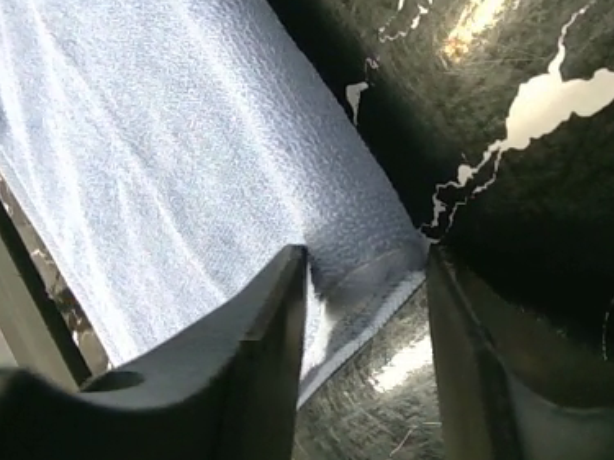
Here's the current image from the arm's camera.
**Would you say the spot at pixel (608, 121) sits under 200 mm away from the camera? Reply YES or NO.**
YES

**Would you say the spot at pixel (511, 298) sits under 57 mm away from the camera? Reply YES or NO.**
NO

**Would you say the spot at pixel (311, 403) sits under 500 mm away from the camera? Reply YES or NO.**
YES

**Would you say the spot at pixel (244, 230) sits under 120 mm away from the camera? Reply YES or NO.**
NO

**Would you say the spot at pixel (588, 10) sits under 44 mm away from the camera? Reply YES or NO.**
NO

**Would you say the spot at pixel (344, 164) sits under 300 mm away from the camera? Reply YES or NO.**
YES

